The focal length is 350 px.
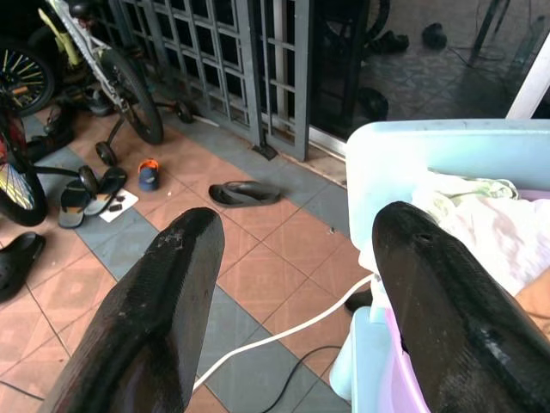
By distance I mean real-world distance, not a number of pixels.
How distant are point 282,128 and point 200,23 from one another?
0.453 meters

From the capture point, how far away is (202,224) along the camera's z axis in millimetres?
85

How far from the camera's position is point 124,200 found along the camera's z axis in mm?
1216

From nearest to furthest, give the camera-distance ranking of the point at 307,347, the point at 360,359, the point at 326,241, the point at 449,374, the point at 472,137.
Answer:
1. the point at 449,374
2. the point at 472,137
3. the point at 360,359
4. the point at 307,347
5. the point at 326,241

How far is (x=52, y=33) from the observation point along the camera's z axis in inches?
60.41

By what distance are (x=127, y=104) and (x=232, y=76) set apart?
16.05 inches

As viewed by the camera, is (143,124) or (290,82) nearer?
(290,82)

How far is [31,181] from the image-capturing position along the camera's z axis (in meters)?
1.151

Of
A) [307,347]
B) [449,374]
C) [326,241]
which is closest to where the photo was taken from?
[449,374]

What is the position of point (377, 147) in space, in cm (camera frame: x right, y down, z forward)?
(10.3, -6.1, 35.9)

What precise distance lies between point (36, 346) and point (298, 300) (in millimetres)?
710

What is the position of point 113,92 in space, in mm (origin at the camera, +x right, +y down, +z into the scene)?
(-609, -423, 1285)

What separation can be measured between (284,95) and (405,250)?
1.183m

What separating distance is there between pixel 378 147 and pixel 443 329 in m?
0.314

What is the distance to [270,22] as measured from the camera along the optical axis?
1.066 metres

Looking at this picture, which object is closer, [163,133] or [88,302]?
[88,302]

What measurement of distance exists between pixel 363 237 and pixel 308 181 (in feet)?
2.694

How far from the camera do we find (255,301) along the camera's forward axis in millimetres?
956

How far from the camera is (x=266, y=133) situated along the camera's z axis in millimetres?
1308

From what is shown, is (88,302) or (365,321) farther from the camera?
(88,302)

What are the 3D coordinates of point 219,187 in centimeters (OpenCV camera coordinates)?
(-19.7, -6.7, 119.1)

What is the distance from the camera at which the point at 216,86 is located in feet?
4.491

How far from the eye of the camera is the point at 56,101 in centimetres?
154.4
